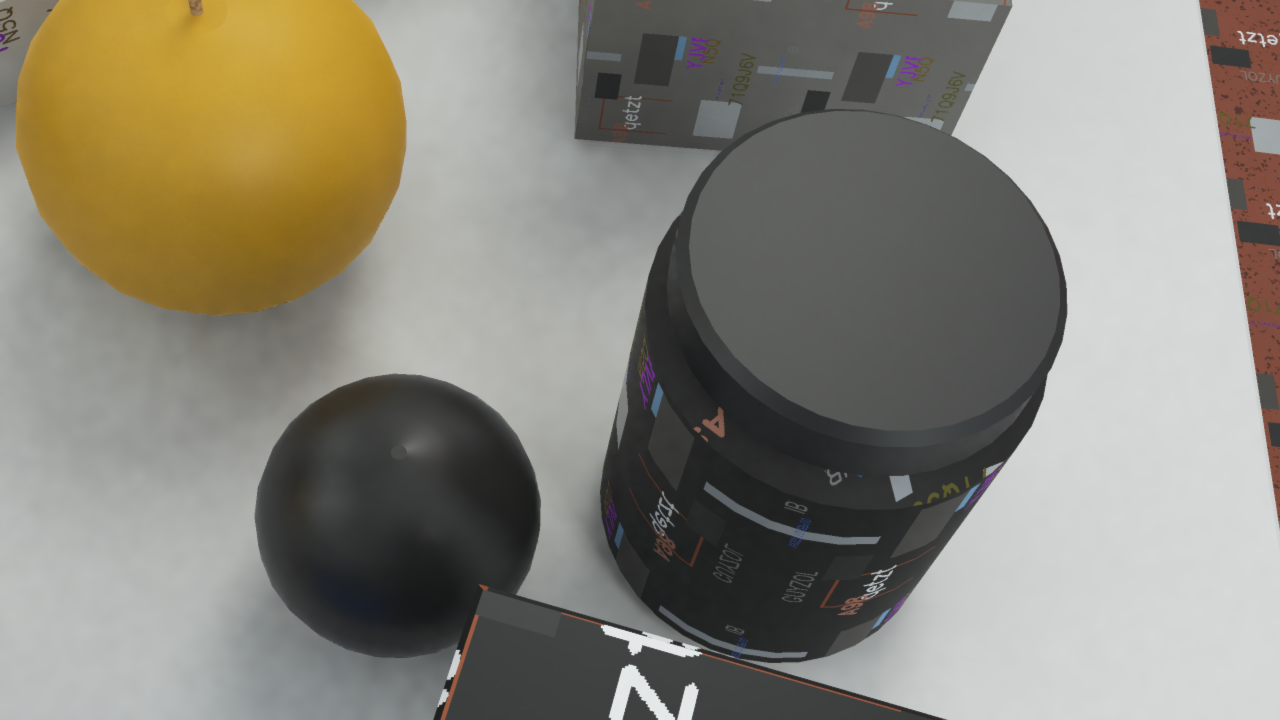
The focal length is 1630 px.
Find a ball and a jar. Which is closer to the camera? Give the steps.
Ball: pixel (395, 513), depth: about 30.0 cm
Jar: pixel (825, 379), depth: about 26.6 cm
Depths: 26.6 < 30.0
Closer to the camera: jar
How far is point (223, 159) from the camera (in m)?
0.320
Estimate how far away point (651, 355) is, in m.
0.288
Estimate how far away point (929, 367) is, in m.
0.269
